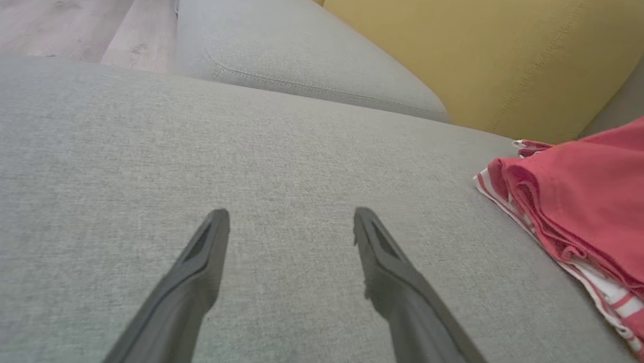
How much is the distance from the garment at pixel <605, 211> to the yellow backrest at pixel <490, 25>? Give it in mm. About 607 mm.
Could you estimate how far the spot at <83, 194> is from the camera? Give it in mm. About 148 mm.
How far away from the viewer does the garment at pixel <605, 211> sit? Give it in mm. About 256 mm.
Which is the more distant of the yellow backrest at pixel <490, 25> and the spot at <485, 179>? The yellow backrest at pixel <490, 25>.
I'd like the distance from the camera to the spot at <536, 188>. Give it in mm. About 264 mm.
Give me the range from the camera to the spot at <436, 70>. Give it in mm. About 836 mm.
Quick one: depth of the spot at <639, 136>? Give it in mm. About 273 mm.
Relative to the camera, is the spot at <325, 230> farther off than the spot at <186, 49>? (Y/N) N.
